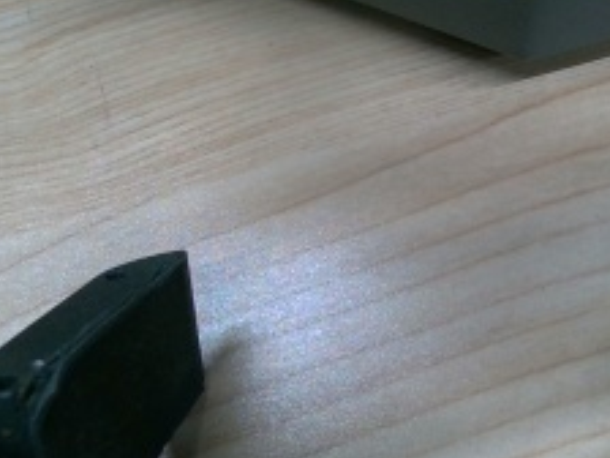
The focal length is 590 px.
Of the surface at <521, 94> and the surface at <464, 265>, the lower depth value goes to the surface at <464, 265>.
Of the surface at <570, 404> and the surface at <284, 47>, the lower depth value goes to the surface at <570, 404>.
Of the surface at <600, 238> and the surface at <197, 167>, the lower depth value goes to the surface at <600, 238>.
